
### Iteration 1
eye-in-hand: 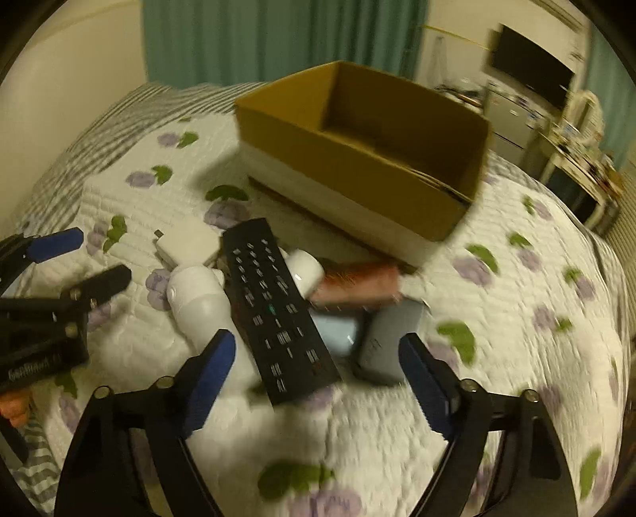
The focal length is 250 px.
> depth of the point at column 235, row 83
1071 mm
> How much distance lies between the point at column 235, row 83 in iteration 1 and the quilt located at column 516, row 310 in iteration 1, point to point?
1580 mm
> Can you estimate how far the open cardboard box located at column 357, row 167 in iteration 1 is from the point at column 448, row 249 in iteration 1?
153 mm

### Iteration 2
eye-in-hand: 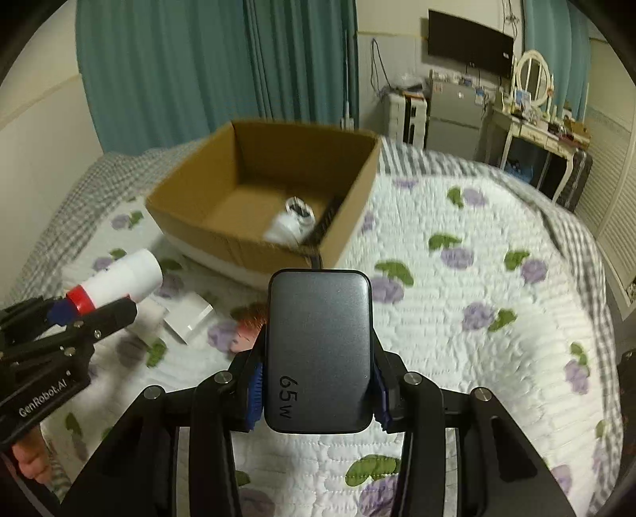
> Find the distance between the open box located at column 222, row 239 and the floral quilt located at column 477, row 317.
274 mm
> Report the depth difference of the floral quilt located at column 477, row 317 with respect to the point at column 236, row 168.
-129 mm
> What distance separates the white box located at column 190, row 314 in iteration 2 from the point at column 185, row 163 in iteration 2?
188 mm
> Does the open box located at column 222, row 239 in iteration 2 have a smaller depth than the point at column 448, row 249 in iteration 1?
yes
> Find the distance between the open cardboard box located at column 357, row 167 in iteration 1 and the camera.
157 mm
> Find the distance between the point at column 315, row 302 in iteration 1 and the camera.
181 mm
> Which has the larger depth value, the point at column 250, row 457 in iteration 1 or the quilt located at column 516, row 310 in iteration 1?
the quilt located at column 516, row 310 in iteration 1
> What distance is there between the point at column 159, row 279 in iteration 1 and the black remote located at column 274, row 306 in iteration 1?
118 mm
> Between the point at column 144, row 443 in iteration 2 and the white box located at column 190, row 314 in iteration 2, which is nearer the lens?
the point at column 144, row 443 in iteration 2
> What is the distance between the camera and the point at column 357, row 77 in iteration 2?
1560 mm
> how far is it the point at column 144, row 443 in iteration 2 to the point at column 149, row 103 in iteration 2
1476 mm
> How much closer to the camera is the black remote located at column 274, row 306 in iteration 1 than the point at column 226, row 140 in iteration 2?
157 mm
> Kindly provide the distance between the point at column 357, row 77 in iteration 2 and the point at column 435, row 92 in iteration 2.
711 mm
